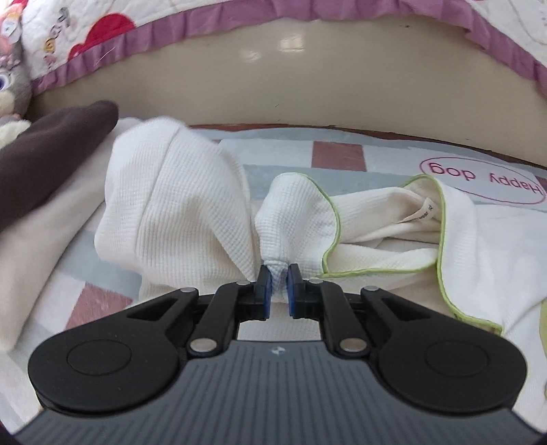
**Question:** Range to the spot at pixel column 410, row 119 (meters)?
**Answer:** The camera is 0.329 meters from the spot at pixel column 410, row 119.

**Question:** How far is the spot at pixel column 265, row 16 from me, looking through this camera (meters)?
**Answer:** Roughly 0.261 meters from the viewpoint.

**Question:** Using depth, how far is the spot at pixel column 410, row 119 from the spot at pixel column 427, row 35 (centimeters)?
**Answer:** It's about 13.8 centimeters.

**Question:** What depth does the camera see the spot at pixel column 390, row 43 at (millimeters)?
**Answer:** It's 255 millimeters away.

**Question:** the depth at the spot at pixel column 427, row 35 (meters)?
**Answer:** It's 0.227 meters away.

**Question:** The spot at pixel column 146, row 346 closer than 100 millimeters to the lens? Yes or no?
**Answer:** yes

